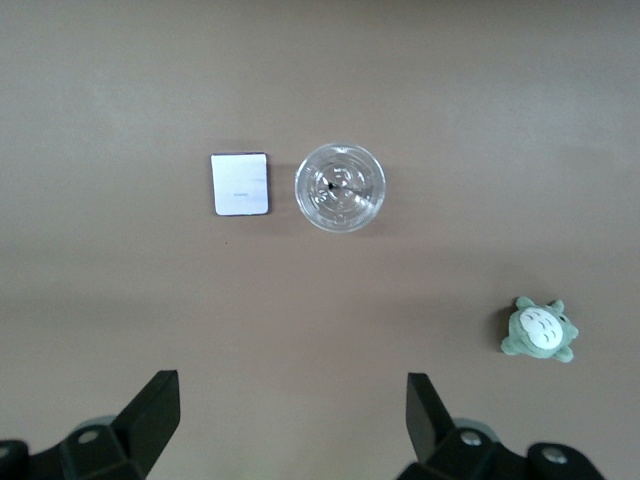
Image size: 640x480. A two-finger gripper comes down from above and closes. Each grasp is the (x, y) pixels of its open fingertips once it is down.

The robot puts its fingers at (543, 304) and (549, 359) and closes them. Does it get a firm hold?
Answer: Yes

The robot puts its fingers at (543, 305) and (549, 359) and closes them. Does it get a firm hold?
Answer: Yes

